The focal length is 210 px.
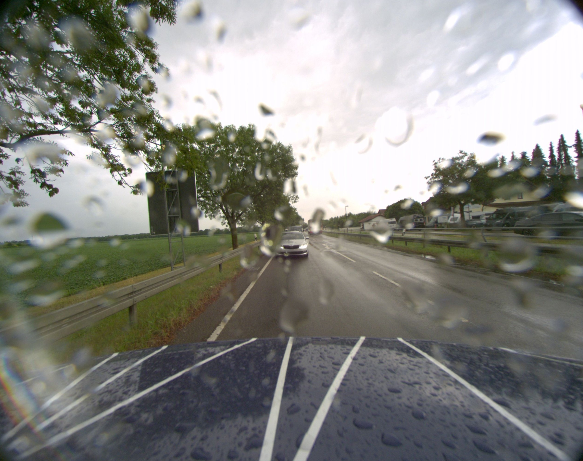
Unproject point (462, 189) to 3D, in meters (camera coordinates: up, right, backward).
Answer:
(4.89, 20.26, -24.86)

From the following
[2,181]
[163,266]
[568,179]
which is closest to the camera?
[2,181]

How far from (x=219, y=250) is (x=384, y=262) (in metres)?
26.2

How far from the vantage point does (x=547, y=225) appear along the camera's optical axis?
1222 centimetres

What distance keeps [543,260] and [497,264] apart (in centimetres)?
151

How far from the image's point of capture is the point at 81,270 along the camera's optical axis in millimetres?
18482

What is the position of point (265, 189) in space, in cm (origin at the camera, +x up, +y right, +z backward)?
(420, -266, -2145)

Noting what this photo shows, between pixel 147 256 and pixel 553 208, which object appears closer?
pixel 553 208

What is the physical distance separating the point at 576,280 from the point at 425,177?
28714 mm

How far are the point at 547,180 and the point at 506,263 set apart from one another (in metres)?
53.5

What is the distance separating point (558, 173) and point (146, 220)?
63.2m

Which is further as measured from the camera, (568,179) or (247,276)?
(568,179)

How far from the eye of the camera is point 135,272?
1582 cm

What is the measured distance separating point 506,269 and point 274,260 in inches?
357

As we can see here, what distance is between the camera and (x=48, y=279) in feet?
50.4

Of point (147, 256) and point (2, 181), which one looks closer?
point (2, 181)

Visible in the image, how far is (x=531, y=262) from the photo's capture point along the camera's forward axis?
7.59 meters

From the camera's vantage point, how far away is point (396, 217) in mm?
47852

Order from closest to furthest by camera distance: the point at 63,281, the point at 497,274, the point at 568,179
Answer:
the point at 497,274 → the point at 63,281 → the point at 568,179

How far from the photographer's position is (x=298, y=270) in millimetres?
8430

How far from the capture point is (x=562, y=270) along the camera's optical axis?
660cm

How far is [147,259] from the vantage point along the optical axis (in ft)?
81.0

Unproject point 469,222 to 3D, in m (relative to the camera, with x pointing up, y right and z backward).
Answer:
(1.09, 24.22, -28.71)
